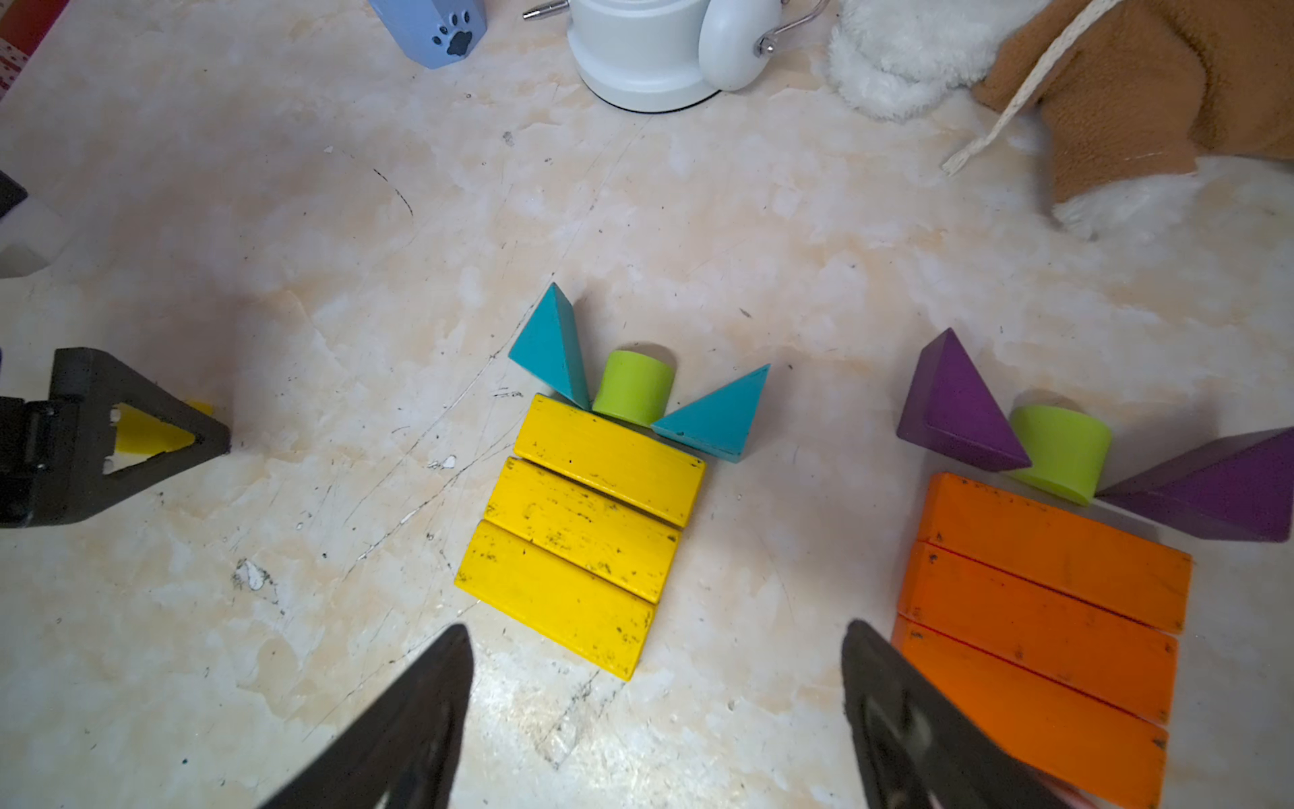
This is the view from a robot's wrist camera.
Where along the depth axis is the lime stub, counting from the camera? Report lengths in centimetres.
21.6 cm
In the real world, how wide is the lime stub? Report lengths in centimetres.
3.3 cm
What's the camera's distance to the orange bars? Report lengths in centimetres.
17.5 cm
